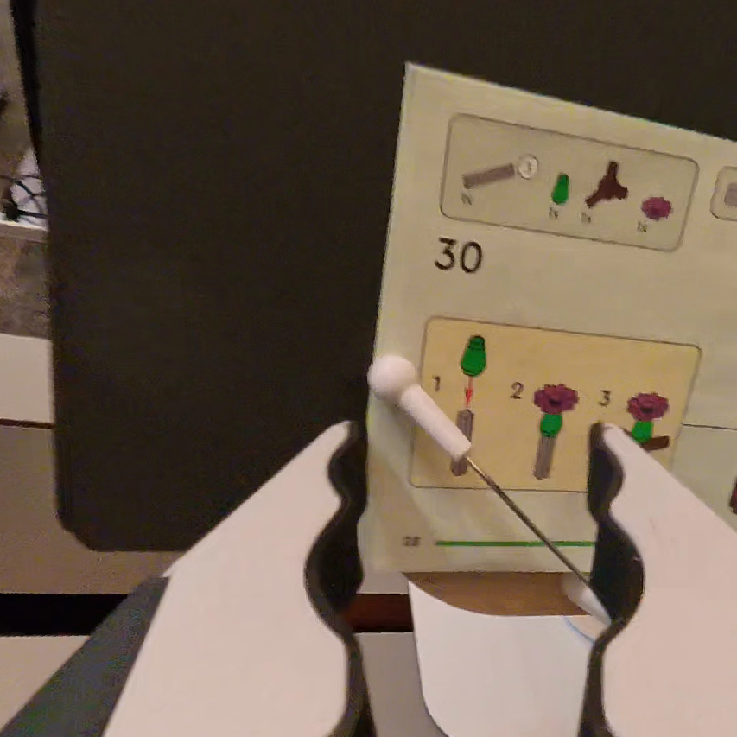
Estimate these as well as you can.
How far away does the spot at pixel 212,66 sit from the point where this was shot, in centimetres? 13.4 cm.
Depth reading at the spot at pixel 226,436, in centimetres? 14.9 cm.
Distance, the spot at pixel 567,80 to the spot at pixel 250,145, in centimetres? 6.0 cm.
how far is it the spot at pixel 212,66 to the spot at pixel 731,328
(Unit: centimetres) 11.9 cm.
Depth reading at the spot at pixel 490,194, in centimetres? 14.4 cm.
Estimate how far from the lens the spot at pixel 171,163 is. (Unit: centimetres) 13.7 cm.
